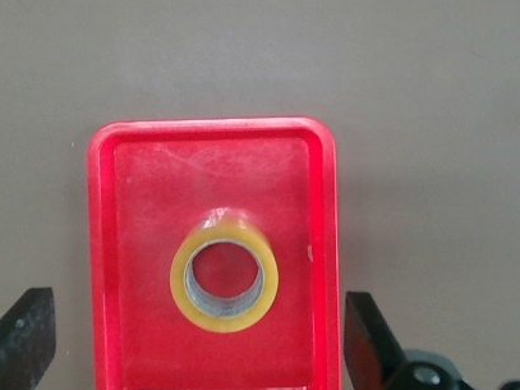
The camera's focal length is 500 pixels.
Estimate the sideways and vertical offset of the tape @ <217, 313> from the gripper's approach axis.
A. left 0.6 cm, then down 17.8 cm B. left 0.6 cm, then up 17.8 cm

A

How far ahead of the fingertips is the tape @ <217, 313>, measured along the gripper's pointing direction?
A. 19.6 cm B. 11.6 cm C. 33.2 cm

C

